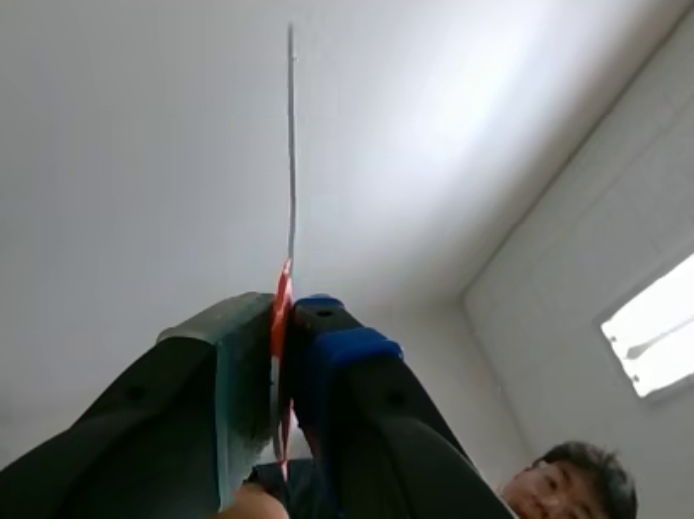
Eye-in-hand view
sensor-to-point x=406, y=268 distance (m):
2.32
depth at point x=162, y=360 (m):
0.09
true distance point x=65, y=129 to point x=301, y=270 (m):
0.94
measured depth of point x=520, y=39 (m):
1.48
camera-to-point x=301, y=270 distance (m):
2.07
